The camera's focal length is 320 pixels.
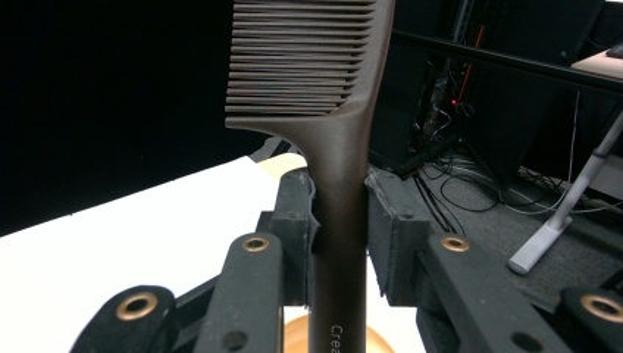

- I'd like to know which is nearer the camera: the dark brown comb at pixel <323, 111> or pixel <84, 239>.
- The dark brown comb at pixel <323, 111>
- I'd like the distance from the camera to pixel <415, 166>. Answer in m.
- About 1.664 m
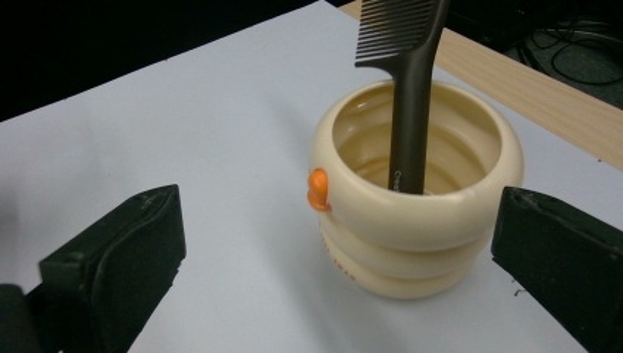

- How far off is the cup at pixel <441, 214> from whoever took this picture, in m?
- About 0.128 m
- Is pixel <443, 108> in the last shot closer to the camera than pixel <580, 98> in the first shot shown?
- Yep
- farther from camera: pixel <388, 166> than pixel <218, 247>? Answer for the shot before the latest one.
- Yep
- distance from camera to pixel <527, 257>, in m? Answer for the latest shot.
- About 0.078 m
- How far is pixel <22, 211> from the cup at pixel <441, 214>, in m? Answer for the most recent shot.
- About 0.343 m
